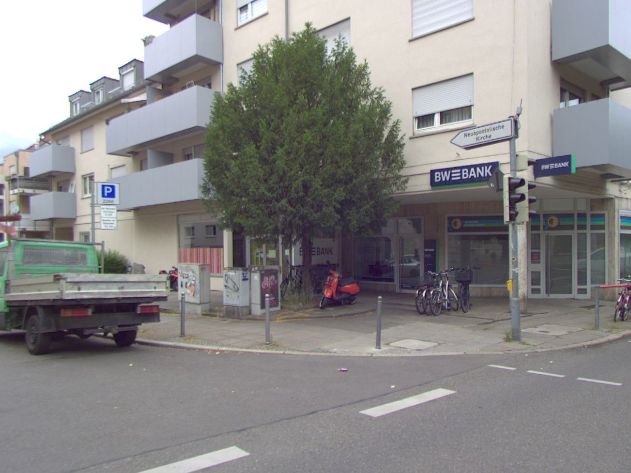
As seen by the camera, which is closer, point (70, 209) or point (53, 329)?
point (53, 329)

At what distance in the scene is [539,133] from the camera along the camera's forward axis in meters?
12.8

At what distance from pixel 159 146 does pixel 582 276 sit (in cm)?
1964

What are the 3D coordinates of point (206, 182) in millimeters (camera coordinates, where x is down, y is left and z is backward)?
(-1400, 2935, -12975)

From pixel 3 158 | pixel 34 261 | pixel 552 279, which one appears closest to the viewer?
pixel 34 261

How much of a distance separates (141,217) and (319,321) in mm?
17597

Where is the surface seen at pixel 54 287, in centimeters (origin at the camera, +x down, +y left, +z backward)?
(81, 430, -787)

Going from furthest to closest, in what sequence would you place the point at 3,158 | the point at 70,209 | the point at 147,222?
the point at 3,158 > the point at 70,209 > the point at 147,222

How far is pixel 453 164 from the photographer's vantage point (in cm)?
1381

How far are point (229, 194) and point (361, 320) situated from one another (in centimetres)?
501

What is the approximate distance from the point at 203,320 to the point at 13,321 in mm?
4213

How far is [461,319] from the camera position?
11510mm

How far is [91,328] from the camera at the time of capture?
30.4 ft

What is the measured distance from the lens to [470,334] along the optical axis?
9.59 metres

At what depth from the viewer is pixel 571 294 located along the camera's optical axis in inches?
639

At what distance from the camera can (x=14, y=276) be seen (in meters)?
9.66

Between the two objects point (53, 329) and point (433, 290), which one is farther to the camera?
point (433, 290)

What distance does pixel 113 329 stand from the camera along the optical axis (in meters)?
8.39

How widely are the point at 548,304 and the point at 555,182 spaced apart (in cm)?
368

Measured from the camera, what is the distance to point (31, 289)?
8.52 metres

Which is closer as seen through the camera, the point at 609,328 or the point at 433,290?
the point at 609,328

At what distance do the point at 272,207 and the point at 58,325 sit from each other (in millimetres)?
5401

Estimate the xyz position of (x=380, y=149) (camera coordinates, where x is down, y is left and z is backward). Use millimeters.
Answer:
(-2127, -1667, -12317)
